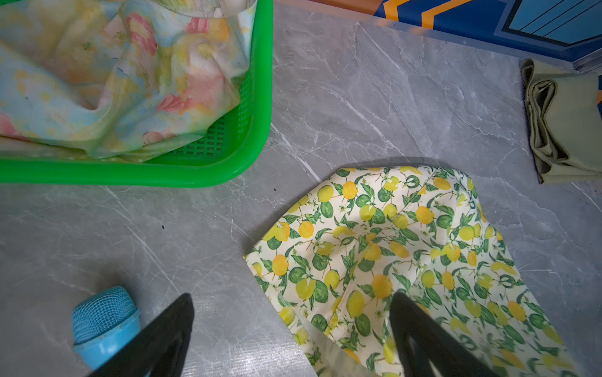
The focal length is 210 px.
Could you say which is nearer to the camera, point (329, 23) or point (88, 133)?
point (88, 133)

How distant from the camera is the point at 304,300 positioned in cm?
26.4

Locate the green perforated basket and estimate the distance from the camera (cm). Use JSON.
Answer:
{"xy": [260, 97], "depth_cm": 19.6}

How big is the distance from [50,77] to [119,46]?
0.099 m

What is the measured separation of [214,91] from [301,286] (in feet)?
0.797

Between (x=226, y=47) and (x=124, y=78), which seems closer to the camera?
(x=124, y=78)

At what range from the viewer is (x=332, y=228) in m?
0.291

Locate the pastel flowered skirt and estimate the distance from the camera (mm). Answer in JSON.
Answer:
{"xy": [113, 82], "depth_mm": 188}

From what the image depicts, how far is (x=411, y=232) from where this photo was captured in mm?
285

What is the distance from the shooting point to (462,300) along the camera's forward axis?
300 millimetres

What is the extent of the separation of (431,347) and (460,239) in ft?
1.022

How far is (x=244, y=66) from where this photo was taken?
22.8cm

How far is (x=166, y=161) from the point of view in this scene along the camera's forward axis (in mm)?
253

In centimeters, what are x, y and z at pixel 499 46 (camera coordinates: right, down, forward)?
(44.8, -28.3, 45.9)

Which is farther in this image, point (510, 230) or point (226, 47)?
point (510, 230)

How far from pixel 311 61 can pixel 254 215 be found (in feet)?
0.773

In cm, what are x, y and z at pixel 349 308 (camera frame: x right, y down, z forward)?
(6.4, 13.4, 24.5)

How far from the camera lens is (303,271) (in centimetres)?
27.2

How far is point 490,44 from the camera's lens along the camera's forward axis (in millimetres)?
449
